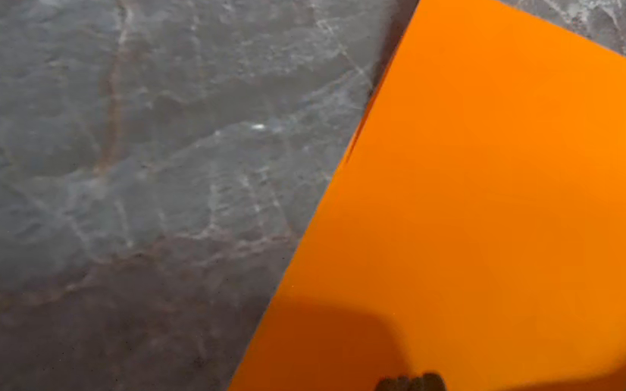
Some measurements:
Quick one: depth of point (16, 309)? Round it. -> That's 10cm.
i need the depth for point (452, 379)
Round it. -> 10cm or so.
I'd like the distance from the camera to point (374, 333). Round it. -> Maybe 11cm.
